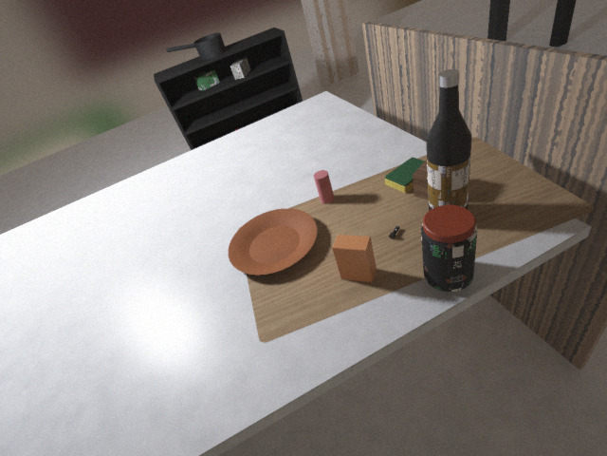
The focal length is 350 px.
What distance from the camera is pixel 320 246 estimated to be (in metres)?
0.777

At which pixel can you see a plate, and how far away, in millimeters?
(272, 241), 824 millimeters

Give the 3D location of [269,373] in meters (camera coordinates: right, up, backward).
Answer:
(-0.056, -0.244, -0.583)

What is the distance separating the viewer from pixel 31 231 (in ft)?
3.943

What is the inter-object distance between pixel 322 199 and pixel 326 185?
0.041 metres

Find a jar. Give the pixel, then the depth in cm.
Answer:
(449, 247), 53.3 cm

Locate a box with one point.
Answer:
(355,257)

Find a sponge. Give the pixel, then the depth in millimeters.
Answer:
(403, 175), 845 millimeters

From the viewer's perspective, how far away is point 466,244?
0.529 metres

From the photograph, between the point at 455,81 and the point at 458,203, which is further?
the point at 458,203

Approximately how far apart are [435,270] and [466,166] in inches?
7.95

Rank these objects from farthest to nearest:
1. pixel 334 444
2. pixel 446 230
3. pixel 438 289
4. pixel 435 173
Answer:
pixel 334 444 > pixel 435 173 > pixel 438 289 > pixel 446 230

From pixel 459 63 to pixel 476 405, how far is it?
3.551 feet

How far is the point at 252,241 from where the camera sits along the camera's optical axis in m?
0.843

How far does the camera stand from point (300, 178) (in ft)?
3.304

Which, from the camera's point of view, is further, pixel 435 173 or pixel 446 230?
pixel 435 173

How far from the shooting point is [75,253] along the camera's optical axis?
102.3cm

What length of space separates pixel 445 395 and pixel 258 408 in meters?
0.909

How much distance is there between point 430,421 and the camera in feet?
3.786

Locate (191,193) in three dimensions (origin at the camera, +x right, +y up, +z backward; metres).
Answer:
(-0.358, 0.110, -1.108)

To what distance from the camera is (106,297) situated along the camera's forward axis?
2.747ft
